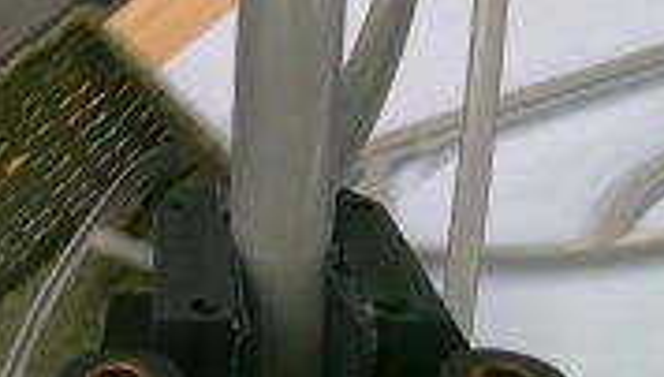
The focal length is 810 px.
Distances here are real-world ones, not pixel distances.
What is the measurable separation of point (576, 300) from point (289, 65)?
12.21 inches

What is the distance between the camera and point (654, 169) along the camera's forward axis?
0.396 m

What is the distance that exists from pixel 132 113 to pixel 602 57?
0.241 metres

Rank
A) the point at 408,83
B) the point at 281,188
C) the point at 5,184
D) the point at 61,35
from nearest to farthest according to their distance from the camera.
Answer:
the point at 281,188, the point at 61,35, the point at 5,184, the point at 408,83

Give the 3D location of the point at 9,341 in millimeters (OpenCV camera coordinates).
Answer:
(-170, 81, 405)

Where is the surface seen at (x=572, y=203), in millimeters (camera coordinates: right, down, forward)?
(108, 7, 398)

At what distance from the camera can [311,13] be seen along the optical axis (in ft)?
0.288

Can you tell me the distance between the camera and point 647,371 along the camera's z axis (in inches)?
13.79

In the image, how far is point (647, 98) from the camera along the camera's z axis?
421 millimetres

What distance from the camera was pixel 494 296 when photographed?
0.380m

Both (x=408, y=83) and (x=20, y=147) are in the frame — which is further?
(x=408, y=83)

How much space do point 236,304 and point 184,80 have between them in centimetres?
42.4

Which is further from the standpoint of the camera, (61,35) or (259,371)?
(61,35)

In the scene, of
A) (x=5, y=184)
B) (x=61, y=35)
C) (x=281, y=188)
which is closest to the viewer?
(x=281, y=188)

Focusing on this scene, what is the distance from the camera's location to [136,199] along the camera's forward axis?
43.7 centimetres

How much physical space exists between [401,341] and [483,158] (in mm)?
130

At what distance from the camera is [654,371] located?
35.0 cm

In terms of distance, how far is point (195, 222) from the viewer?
9.7 cm

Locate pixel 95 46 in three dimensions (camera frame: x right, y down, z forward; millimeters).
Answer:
(-114, -69, 379)

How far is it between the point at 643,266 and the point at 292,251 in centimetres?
31.7

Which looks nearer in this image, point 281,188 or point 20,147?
point 281,188

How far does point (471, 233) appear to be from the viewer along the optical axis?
201 millimetres

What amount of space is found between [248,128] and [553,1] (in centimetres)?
40.7
